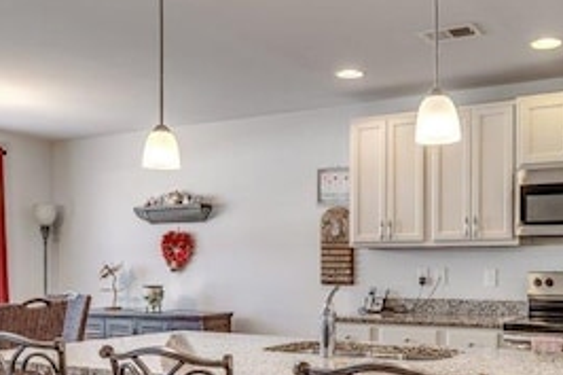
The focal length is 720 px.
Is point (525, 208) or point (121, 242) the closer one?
point (525, 208)

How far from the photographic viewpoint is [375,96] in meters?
5.10

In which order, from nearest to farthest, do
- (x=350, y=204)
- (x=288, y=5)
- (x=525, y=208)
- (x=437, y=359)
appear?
(x=437, y=359) < (x=288, y=5) < (x=525, y=208) < (x=350, y=204)

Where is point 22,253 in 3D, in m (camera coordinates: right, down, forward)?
(-2.27, 0.61, 6.74)

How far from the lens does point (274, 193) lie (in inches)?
224

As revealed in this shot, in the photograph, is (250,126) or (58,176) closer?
(250,126)

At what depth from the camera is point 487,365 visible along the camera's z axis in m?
2.20

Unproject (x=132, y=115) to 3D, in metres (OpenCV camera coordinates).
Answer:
(-1.13, -0.54, 5.93)

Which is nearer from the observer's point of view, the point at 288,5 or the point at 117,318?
the point at 288,5

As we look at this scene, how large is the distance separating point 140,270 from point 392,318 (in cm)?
272

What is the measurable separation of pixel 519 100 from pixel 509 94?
39cm

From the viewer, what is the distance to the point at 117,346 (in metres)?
2.81

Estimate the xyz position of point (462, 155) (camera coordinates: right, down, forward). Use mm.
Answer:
(1136, -195, 4475)

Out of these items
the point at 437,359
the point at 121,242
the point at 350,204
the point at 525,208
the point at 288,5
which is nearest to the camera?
the point at 437,359

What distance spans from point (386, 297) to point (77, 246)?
319 cm

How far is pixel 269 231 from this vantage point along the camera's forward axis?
5669mm

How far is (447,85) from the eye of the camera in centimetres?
477

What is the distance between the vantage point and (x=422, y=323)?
14.1 ft

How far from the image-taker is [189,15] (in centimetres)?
365

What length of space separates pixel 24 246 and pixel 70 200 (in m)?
0.58

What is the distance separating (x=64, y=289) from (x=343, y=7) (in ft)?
14.8

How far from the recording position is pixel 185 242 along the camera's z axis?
6.09 metres

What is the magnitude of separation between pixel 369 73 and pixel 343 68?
181mm
